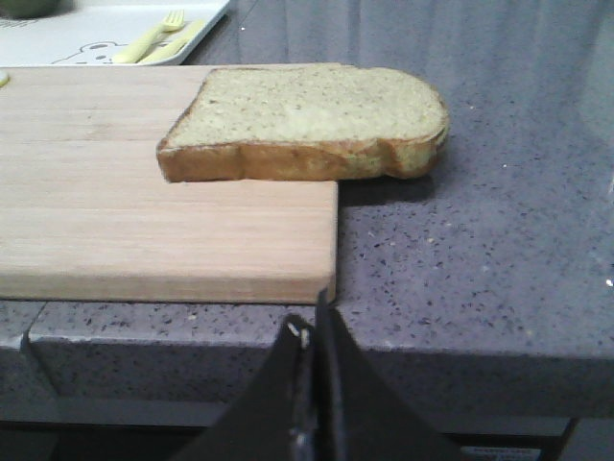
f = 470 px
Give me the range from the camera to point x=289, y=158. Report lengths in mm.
227 millimeters

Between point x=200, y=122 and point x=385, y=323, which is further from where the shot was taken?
point x=200, y=122

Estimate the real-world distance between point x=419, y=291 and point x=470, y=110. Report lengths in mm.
186 millimeters

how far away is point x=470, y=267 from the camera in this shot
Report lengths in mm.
200 millimeters

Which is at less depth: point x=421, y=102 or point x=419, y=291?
point x=419, y=291

